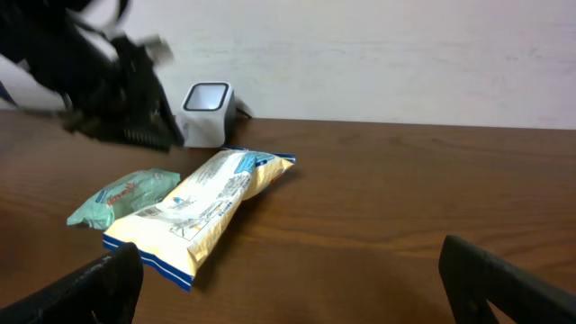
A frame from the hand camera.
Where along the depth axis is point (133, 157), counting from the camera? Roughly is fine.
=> 50cm
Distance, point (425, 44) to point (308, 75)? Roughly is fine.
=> 21cm
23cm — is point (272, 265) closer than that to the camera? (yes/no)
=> no
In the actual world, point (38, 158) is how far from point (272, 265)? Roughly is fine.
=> 48cm
